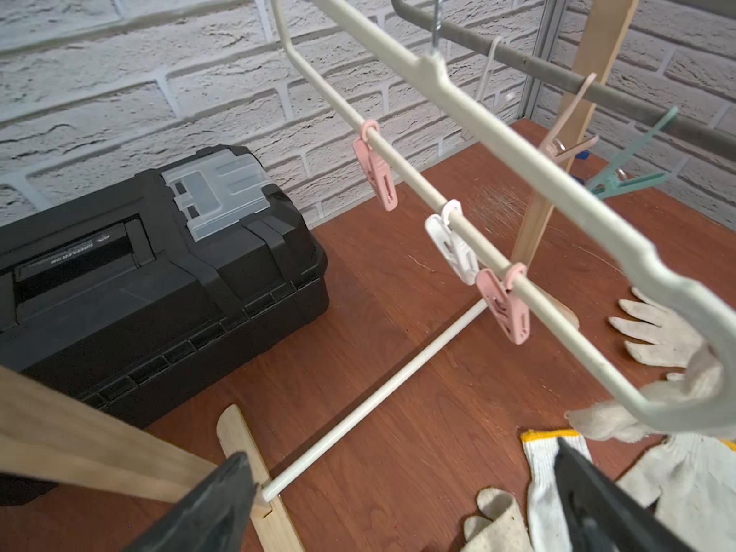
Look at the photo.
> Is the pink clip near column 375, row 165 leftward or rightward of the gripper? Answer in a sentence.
The answer is left.
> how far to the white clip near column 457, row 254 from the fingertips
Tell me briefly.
10.4cm from the fingertips.
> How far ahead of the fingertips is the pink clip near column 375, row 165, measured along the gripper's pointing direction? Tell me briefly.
Still 14.4cm.
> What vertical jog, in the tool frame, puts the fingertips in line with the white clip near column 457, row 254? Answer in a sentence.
You'd move 2.5cm up.
